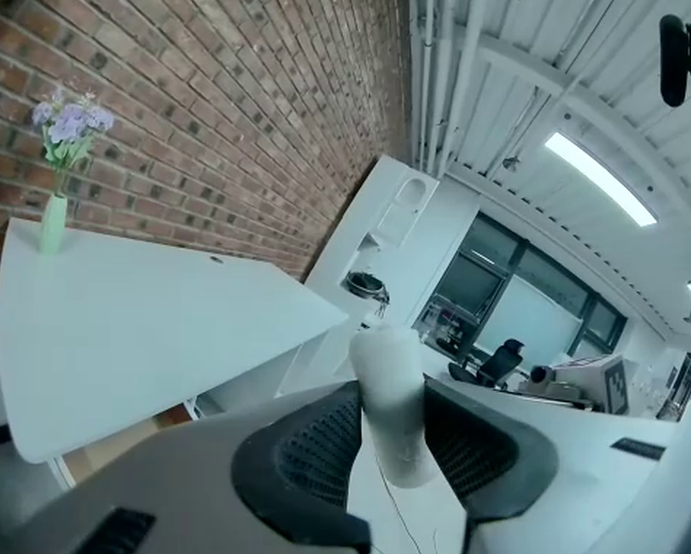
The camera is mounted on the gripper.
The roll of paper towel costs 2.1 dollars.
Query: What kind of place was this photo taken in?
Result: An indoor office-like room
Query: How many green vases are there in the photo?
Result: There is one green vase.
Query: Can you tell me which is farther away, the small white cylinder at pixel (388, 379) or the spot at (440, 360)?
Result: The farther one is the spot at (440, 360).
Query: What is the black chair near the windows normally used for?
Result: It is normally used for sitting on, such as when working at a desk.
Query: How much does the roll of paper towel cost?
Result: The roll of paper towel costs 2.1 dollars.
